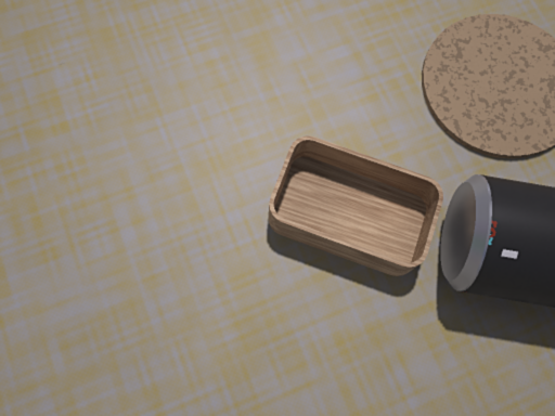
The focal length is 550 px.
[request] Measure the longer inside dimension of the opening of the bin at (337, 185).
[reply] 72 mm
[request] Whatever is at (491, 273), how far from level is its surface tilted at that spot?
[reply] 53°
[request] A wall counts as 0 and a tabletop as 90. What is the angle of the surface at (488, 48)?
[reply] 90°
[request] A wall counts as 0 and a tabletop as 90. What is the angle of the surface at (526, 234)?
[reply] 79°
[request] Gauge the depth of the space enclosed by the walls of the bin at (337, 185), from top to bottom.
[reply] 21 mm
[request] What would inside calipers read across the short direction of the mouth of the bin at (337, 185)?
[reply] 42 mm
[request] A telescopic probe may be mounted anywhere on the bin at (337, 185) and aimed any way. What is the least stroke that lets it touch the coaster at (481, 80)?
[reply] 37 mm
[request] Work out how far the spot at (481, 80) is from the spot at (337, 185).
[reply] 100 mm
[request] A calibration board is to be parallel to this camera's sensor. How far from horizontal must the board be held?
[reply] 18°
